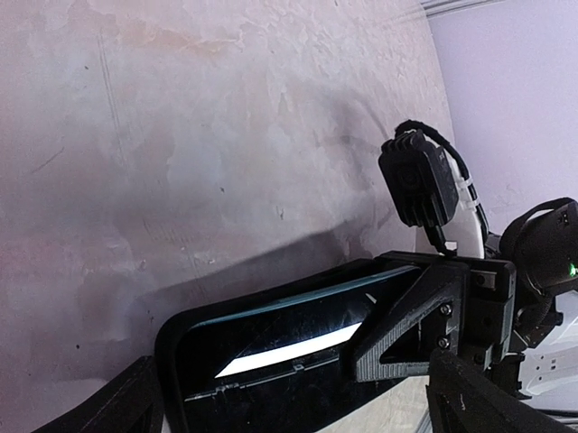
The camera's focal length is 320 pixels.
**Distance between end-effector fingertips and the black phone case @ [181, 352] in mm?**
38 mm.

